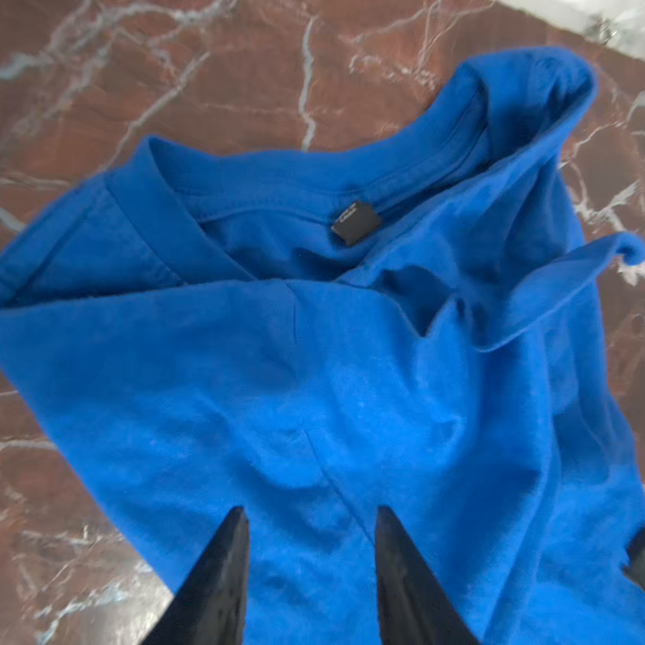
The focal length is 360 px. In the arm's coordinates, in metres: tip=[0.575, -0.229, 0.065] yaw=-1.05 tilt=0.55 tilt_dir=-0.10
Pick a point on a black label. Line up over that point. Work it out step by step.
Black label: at (357, 222)
Going straight down, the gripper lands at: (269, 467)
Error right in the image ≈ 0.033 m
Error up in the image ≈ 0.084 m
Image right, in the arm's axes = (cos(yaw), sin(yaw)) = (cos(-1.05), sin(-1.05)) = (0.498, -0.867)
Image up, in the arm's axes = (-sin(yaw), cos(yaw)) = (0.867, 0.498)
Move = error right * image right + error up * image up = 0.033 * (0.498, -0.867) + 0.084 * (0.867, 0.498) = (0.089, 0.013) m
Goal = tip + move = (0.575, -0.229) + (0.089, 0.013) = (0.664, -0.216) m
Distance to move = sqrt(0.089^2 + 0.013^2) = 0.090 m
Lined up to begin with (within 0.02 m)? 0.090 >= 0.02, so no
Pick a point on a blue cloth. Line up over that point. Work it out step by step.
Blue cloth: at (231, 361)
Going straight down, the gripper lands at: (269, 467)
Error right in the image ≈ -0.014 m
Error up in the image ≈ 0.037 m
Image right, in the arm's axes = (cos(yaw), sin(yaw)) = (cos(-1.05), sin(-1.05)) = (0.498, -0.867)
Image up, in the arm's axes = (-sin(yaw), cos(yaw)) = (0.867, 0.498)
Move = error right * image right + error up * image up = -0.014 * (0.498, -0.867) + 0.037 * (0.867, 0.498) = (0.025, 0.031) m
Goal = tip + move = (0.575, -0.229) + (0.025, 0.031) = (0.600, -0.198) m
Distance to move = sqrt(0.025^2 + 0.031^2) = 0.040 m
Lined up to begin with (within 0.02 m)? 0.040 >= 0.02, so no
